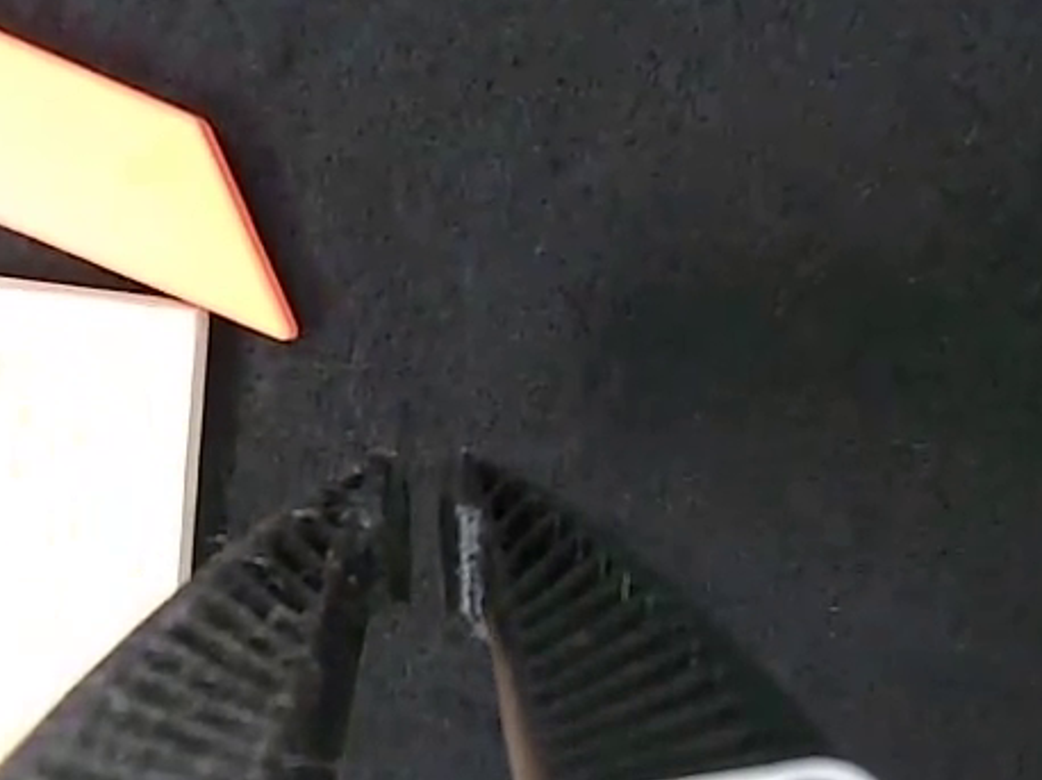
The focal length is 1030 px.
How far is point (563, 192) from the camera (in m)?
0.161
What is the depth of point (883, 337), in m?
0.166
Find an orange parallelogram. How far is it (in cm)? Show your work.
Position in the image: (83, 160)
Endpoints: (46, 243), (116, 80)
Size in pixels = √((116 - 46)² + (243 - 80)²) = 177 px
True size ≈ 2.8 cm
Distance = focal length · true size / size in pixels = 1030 · 2.8 / 177 = 16.3 cm
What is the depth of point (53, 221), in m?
0.159
